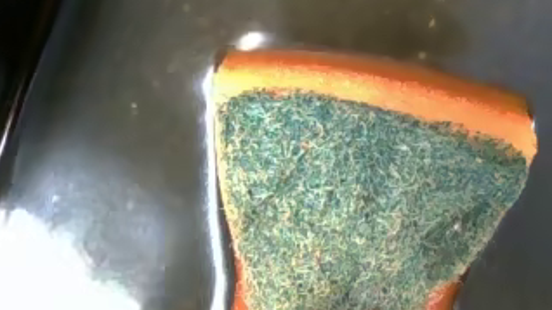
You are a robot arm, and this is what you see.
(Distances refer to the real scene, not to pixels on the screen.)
Euclidean pixel (x=195, y=215)–pixel (x=127, y=253) = 0.02 meters
depth to pixel (x=127, y=253) = 0.13 meters
depth gap pixel (x=497, y=284) vs pixel (x=330, y=210) = 0.02 meters
pixel (x=400, y=184)/pixel (x=170, y=111) closer to camera = pixel (x=400, y=184)
camera-to-pixel (x=195, y=215) distance = 0.12 meters
spatial distance pixel (x=170, y=111) to pixel (x=223, y=23) = 0.02 meters
